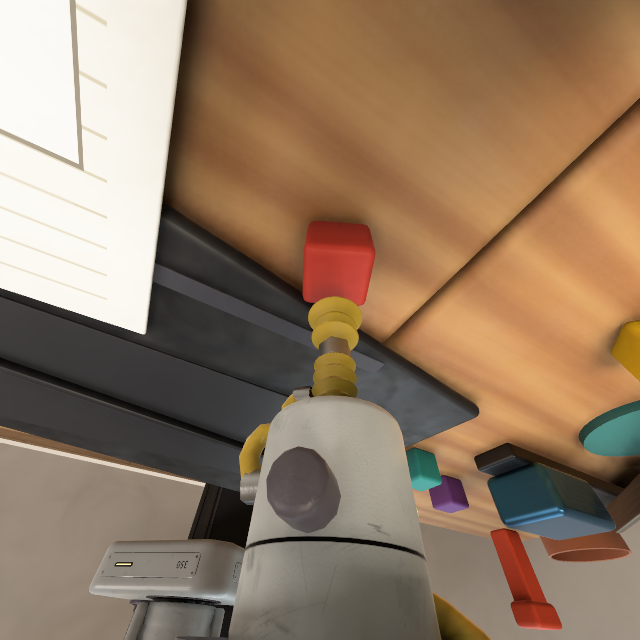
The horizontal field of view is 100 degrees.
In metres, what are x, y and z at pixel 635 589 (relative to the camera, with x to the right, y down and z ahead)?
(1.013, 0.866, 0.864)

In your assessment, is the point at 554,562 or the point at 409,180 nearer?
the point at 409,180

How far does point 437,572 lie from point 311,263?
6.444 feet

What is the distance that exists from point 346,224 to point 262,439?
114mm

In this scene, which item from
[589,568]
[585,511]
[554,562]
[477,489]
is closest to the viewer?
[585,511]

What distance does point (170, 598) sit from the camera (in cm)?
56.2

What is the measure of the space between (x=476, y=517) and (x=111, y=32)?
70.9 cm

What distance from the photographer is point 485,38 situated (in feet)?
0.341

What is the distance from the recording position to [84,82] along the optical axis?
103 mm

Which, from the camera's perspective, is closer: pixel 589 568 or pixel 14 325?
pixel 14 325

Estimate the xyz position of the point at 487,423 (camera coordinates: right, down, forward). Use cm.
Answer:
(17.7, 10.9, 28.4)

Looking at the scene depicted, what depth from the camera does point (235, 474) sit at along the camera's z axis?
14.29 inches

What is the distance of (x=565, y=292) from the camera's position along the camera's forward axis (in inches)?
6.94

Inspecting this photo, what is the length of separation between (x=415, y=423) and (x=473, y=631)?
0.225 metres

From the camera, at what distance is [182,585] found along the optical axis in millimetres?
544

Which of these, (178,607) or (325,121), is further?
(178,607)

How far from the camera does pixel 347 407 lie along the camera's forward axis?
0.222 feet

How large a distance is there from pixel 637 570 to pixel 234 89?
159.9 cm

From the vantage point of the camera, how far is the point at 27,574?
1.789 m

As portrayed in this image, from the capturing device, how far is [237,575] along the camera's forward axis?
595mm

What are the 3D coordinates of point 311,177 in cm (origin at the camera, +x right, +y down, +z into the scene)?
(-0.4, -7.3, 13.8)

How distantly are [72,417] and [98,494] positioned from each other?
2.816 metres

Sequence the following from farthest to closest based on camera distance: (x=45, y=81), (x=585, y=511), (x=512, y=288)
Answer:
(x=585, y=511)
(x=512, y=288)
(x=45, y=81)
